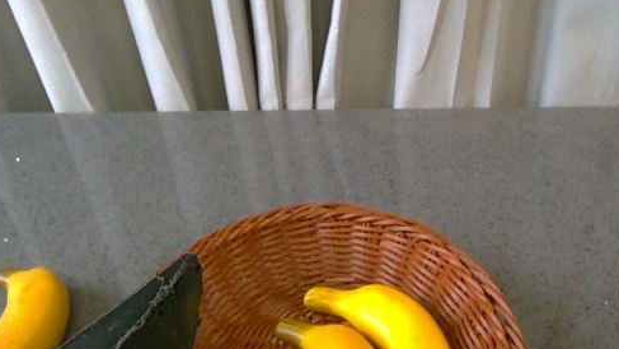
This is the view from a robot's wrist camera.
> Which of the image's two halves, right or left, should you print if you want the banana near 29,329 in the print?
left
> From the wrist camera's view, if the gripper slides right, is it moving toward or away from the banana near 29,329?
away from
